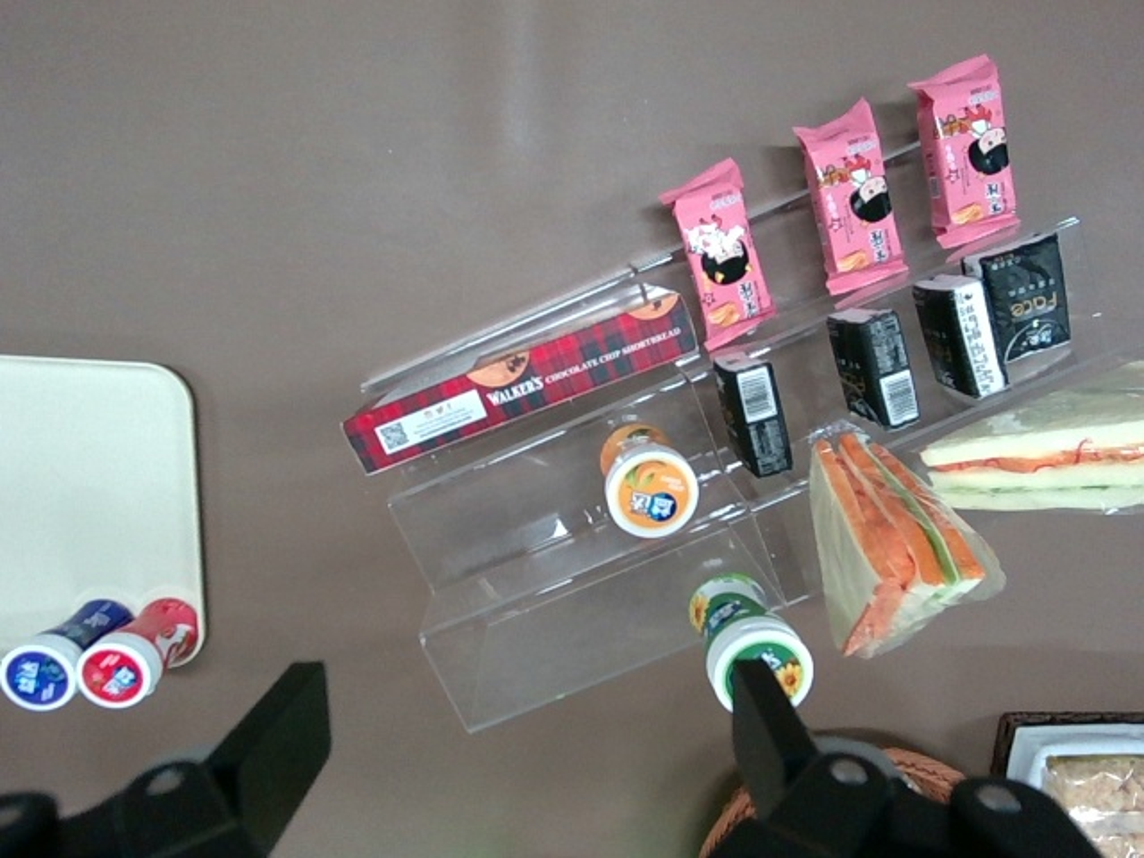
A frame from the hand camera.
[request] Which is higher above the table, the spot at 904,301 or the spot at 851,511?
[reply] spot at 851,511
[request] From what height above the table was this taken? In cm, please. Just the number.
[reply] 56.3
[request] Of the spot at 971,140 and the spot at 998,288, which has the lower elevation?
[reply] spot at 971,140
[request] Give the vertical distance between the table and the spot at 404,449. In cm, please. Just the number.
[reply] 11.0
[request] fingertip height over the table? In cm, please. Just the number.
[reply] 42.2
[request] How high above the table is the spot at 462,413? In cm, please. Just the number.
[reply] 11.0
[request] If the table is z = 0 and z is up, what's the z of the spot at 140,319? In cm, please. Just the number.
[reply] 0.0
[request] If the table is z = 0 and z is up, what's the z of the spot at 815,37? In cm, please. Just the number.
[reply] 0.0
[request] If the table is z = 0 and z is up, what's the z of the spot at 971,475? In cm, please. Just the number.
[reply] 17.1
